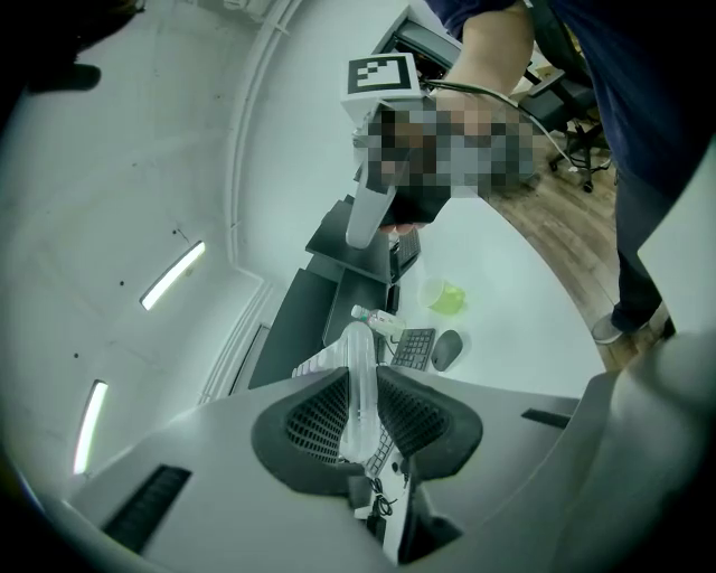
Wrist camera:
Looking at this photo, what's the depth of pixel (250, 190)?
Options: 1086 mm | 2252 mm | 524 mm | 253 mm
2252 mm
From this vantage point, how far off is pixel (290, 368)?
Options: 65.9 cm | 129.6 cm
65.9 cm
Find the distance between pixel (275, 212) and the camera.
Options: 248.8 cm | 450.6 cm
248.8 cm
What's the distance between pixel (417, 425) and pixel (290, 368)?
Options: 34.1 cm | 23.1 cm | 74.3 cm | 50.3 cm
74.3 cm
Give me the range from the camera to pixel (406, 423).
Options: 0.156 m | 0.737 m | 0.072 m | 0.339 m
0.072 m
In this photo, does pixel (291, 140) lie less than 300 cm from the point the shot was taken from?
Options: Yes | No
Yes
